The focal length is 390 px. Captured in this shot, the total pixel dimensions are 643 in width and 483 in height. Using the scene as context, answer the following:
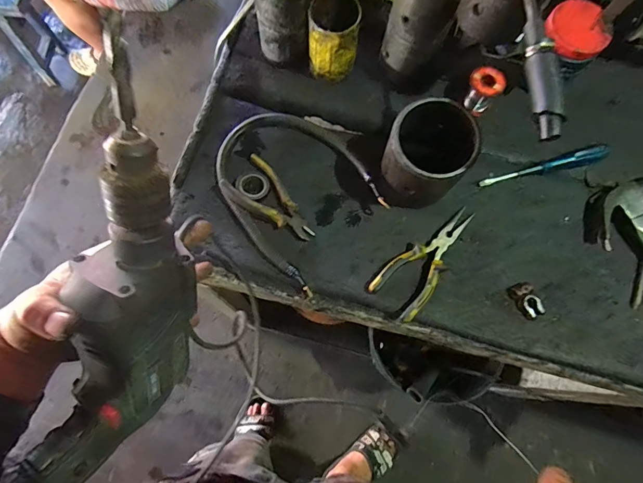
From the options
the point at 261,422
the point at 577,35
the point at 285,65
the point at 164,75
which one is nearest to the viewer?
the point at 577,35

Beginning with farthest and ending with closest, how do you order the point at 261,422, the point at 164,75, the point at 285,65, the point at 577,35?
the point at 164,75, the point at 261,422, the point at 285,65, the point at 577,35

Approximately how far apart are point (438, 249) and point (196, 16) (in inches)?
57.53

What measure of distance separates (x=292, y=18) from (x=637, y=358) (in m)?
0.662

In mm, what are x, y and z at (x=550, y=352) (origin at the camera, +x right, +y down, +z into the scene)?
(314, 152, 539)

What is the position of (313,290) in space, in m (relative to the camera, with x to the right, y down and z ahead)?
(-0.011, 0.070, 0.567)

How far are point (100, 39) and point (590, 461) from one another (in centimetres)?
219.1

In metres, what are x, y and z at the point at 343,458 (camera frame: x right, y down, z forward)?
(0.064, 0.626, 1.132)

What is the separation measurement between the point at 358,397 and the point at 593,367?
761mm

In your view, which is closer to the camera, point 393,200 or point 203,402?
point 393,200

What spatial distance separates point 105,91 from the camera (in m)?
1.429

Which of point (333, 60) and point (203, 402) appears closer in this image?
point (333, 60)

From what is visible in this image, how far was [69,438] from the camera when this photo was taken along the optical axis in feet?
0.994

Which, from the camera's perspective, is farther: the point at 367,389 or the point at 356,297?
the point at 367,389

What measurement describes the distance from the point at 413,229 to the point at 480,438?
89.0cm

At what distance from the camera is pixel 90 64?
1.605m

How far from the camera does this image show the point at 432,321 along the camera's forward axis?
57.3 cm

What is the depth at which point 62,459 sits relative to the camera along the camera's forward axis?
11.69 inches

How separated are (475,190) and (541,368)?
0.910 feet

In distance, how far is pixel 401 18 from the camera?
533 mm

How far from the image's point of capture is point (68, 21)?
1440 mm

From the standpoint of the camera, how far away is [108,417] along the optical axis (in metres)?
0.309

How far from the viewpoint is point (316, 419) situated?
1.200 meters
